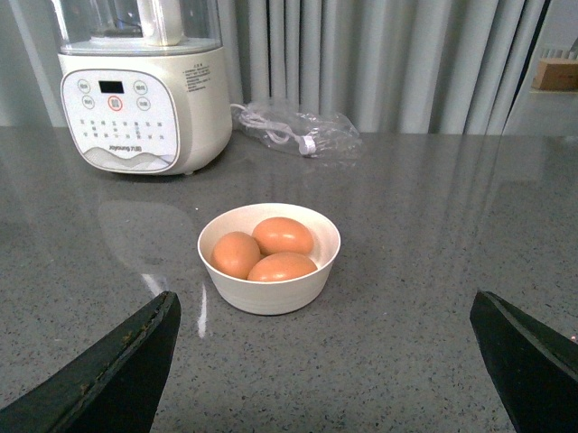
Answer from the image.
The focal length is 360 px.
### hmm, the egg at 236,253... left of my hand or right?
Left

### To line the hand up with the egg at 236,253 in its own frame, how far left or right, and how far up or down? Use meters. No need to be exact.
0.05 meters to the left; 0.10 meters down

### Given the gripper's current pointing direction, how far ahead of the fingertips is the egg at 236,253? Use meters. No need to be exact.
0.17 meters

